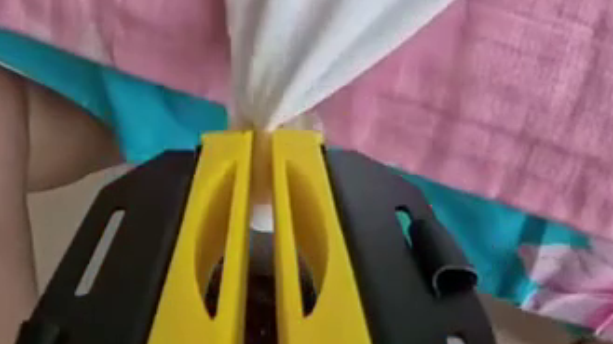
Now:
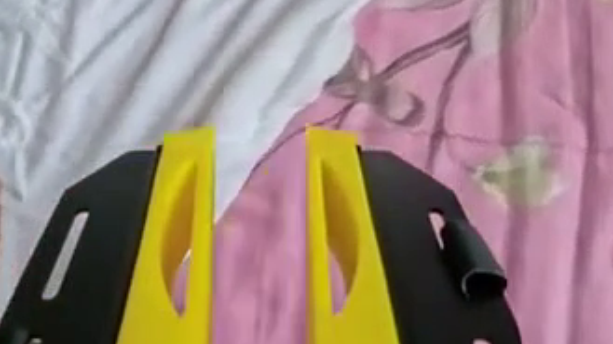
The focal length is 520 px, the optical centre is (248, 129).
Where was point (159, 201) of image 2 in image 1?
moved
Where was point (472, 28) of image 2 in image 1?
out of view
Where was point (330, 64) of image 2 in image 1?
out of view
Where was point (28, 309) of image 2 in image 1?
on the gripper
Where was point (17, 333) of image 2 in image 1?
on the gripper
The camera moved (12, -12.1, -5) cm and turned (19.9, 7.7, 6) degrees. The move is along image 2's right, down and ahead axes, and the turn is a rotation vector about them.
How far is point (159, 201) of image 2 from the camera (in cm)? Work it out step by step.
Match in image 1: it moved, so can't triangulate
Depth by eye: about 9.4 cm
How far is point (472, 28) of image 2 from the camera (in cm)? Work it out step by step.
Match in image 1: out of view, so can't triangulate
Depth by eye: about 23.7 cm
